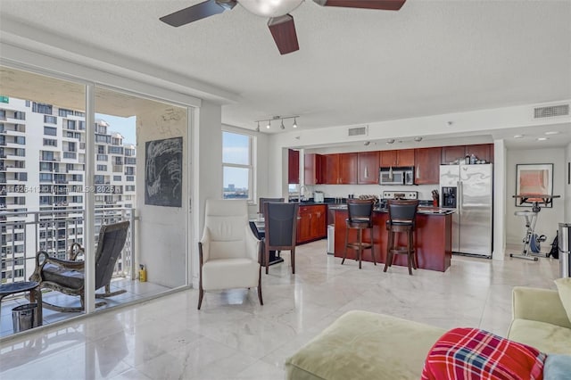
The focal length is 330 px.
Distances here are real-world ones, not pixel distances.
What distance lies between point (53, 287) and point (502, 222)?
6726mm

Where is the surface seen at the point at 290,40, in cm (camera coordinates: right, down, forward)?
(3, -98, 215)

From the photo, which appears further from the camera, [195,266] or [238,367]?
[195,266]

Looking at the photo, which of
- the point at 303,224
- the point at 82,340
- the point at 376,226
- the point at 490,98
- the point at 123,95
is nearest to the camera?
the point at 82,340

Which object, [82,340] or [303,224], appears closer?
[82,340]

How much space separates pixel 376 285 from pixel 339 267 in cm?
102

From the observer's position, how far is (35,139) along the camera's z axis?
2947 mm

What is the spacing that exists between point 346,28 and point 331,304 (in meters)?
2.67

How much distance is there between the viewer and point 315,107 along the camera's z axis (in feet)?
16.3

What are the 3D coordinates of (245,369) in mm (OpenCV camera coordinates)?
(-271, 1228, 2236)

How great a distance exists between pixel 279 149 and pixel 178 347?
5.16 metres

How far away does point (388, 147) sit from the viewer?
7477mm

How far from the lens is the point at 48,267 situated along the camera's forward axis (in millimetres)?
3168

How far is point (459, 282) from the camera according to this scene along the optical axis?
173 inches

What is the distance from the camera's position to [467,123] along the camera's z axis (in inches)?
201

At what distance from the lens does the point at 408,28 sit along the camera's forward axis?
8.19 ft

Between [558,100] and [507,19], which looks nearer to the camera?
[507,19]

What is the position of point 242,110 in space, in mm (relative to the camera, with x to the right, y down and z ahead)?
(-684, -1263, 5176)

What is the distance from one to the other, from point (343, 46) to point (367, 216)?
2.99 meters

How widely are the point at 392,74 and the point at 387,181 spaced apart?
167 inches

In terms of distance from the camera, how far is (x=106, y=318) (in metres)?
3.12

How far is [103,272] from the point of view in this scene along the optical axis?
11.4 ft

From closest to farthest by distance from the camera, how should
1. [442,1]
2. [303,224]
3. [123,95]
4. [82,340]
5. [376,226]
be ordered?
[442,1], [82,340], [123,95], [376,226], [303,224]
